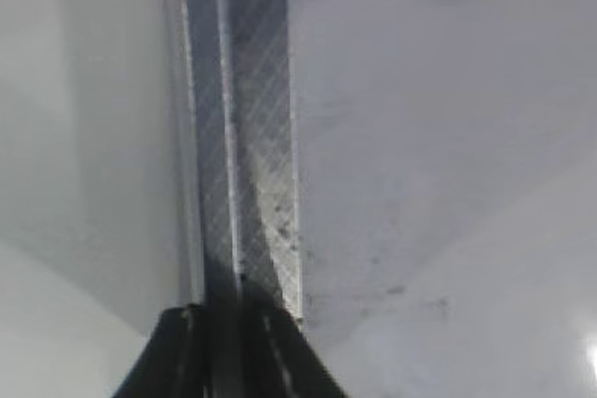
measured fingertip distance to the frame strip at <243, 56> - 2 inches
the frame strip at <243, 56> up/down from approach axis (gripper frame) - up 2 inches
